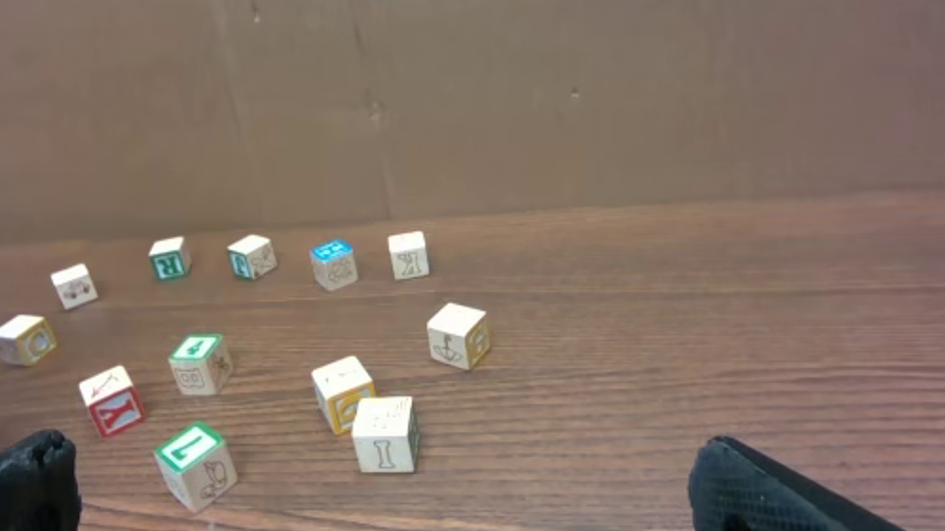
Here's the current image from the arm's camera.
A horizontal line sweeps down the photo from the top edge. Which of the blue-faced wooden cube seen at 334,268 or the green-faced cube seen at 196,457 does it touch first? the blue-faced wooden cube
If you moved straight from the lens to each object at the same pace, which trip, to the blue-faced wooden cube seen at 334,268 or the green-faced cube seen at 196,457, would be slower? the blue-faced wooden cube
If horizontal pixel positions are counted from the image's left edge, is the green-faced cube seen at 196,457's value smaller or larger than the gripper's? smaller
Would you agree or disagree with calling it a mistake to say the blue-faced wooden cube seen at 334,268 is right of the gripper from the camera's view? agree
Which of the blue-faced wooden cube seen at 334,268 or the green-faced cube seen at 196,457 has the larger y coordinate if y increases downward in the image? the green-faced cube
